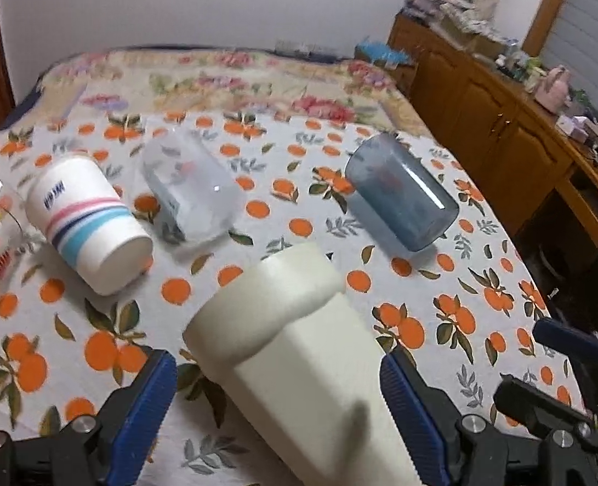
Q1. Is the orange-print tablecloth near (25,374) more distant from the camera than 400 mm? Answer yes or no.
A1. no

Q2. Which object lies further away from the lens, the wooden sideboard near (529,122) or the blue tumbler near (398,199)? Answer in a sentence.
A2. The wooden sideboard is more distant.

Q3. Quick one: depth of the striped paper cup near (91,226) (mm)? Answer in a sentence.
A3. I'd estimate 175 mm.

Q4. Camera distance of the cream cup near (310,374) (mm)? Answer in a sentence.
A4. I'd estimate 131 mm.

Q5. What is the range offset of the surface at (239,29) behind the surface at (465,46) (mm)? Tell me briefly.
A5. Approximately 375 mm.

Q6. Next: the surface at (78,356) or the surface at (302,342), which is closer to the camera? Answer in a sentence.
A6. The surface at (302,342) sits closer.

